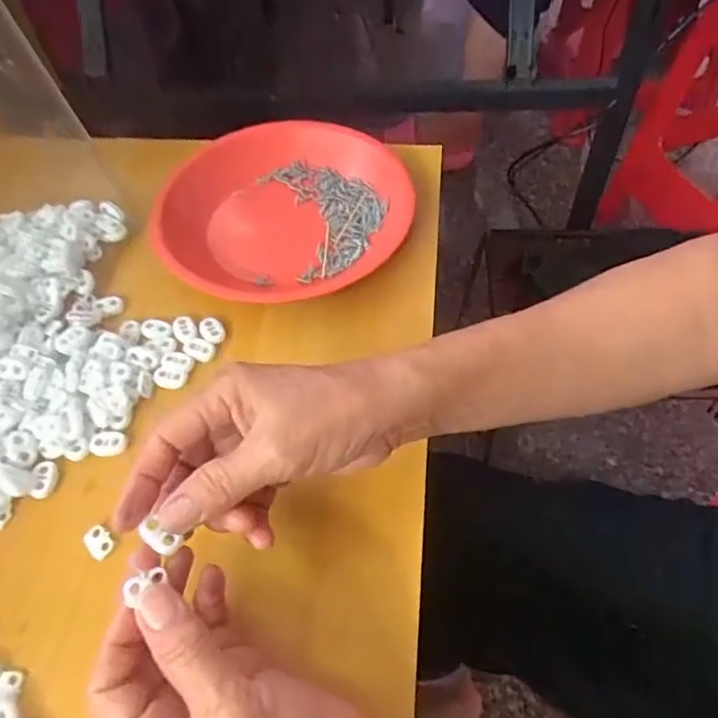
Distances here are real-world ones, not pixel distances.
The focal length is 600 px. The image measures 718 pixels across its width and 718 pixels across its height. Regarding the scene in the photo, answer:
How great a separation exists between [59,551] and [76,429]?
0.07 m

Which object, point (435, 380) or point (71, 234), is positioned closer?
point (435, 380)

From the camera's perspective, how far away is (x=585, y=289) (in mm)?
338

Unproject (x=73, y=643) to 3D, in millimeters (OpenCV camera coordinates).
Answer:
(-147, 147, 312)

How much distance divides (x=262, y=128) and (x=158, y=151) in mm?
103

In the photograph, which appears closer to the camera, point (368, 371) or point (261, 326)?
point (368, 371)

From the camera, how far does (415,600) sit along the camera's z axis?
329mm

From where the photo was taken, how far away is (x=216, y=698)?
229 millimetres

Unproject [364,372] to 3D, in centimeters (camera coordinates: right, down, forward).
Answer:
(0.3, 0.7, 28.8)

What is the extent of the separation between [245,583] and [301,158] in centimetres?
35.3

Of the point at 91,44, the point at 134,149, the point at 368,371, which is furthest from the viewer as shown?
the point at 91,44

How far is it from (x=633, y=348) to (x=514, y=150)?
40.49 inches

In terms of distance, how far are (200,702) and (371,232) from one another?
12.99 inches

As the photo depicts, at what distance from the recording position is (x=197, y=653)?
9.54 inches

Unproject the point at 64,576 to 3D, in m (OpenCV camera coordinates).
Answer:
(-0.162, 0.120, 0.333)

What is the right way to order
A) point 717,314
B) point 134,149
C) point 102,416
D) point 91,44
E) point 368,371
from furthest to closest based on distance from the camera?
point 91,44
point 134,149
point 102,416
point 717,314
point 368,371

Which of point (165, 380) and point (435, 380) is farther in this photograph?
point (165, 380)

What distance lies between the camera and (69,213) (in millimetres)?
458

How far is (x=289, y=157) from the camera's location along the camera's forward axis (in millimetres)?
517

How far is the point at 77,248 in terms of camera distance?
0.45m

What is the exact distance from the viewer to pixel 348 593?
0.32 metres

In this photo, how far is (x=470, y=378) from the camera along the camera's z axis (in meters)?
0.30

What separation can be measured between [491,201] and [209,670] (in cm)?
125.6
